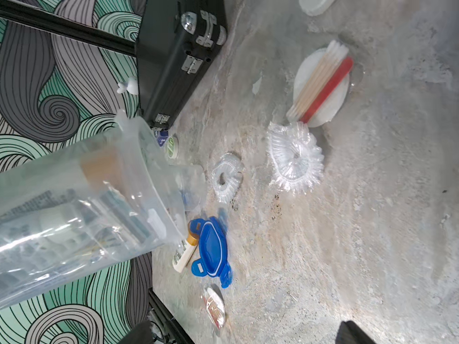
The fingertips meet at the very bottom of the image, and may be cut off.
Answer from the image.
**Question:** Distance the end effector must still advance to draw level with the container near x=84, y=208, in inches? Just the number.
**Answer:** 1.8

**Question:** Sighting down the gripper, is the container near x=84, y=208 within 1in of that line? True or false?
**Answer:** false

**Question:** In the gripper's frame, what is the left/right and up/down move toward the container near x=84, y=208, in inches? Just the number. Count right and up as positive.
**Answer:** (-3.3, 1.2)

